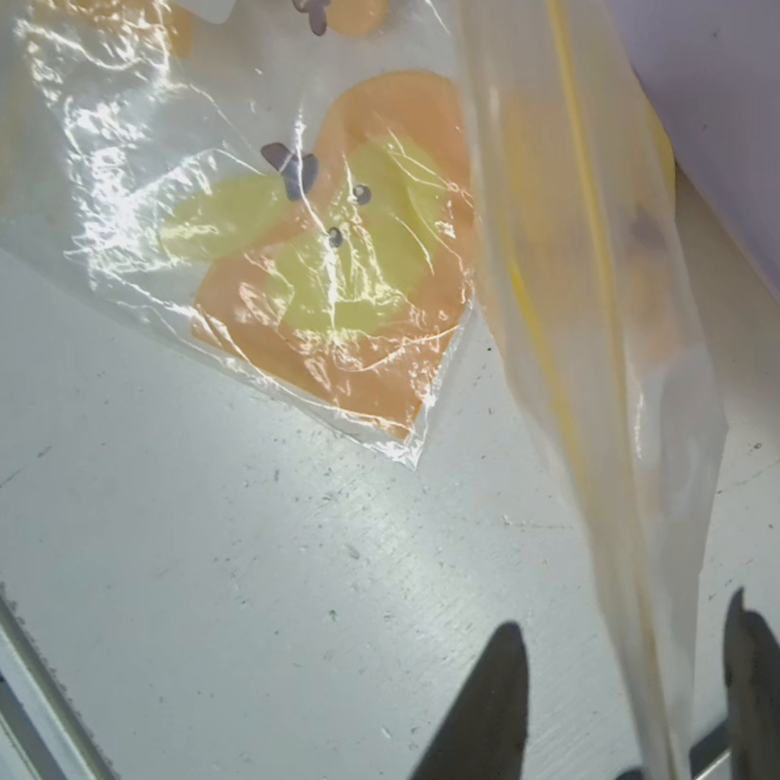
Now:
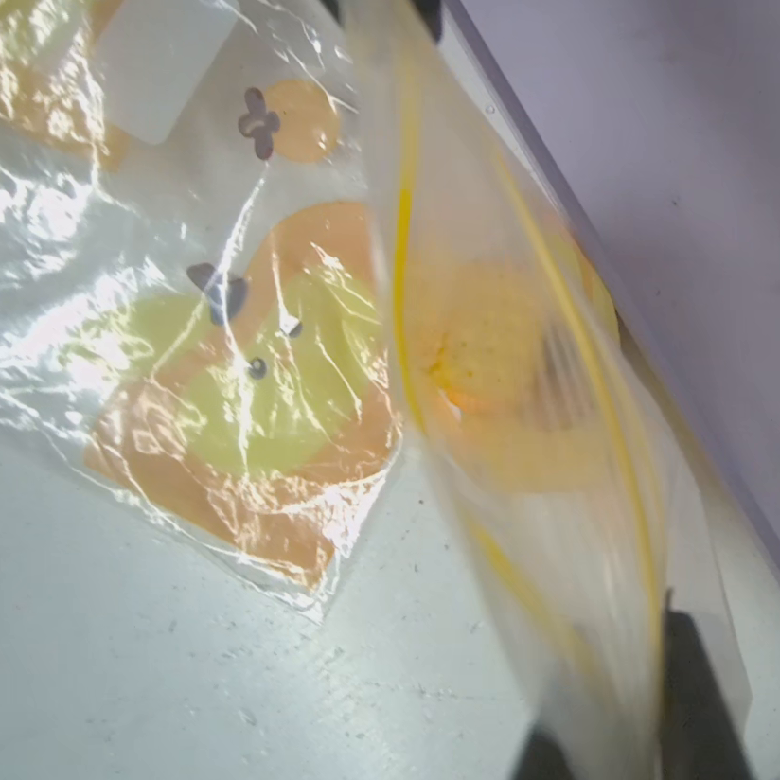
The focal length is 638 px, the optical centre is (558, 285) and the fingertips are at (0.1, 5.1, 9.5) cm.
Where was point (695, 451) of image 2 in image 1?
[753, 283]
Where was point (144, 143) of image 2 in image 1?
[208, 23]
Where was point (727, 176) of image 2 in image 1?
[768, 1]
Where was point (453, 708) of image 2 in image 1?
[536, 537]
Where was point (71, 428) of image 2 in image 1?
[177, 303]
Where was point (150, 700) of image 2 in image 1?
[266, 541]
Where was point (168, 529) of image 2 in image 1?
[269, 389]
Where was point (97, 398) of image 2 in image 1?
[196, 275]
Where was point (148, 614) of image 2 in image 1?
[254, 465]
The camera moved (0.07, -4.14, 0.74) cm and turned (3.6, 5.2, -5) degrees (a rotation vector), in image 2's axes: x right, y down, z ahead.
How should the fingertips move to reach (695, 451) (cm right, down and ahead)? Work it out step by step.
Match in image 1: (753, 283)
Lens distortion: small, but non-square pixels can throw off triangulation
Depth ≈ 25.9 cm
Right of the camera ≈ 5.5 cm
Down from the camera ≈ 6.3 cm
From the fingertips = (right, down, depth) - fingertips = (5.5, 6.3, 25.9) - (0.1, 5.1, 9.5) = (5.4, 1.2, 16.4) cm
Would closing now pinch that exact spot? no
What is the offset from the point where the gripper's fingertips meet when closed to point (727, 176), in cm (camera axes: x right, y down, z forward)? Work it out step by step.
Match in image 1: (768, 1)
Lens distortion: small, but non-square pixels can throw off triangulation
Depth ≈ 27.6 cm
Right of the camera ≈ 7.3 cm
Down from the camera ≈ -4.4 cm
From the fingertips = (right, down, depth) - fingertips = (7.3, -4.4, 27.6) - (0.1, 5.1, 9.5) = (7.2, -9.5, 18.1) cm
Would closing now pinch that exact spot? no
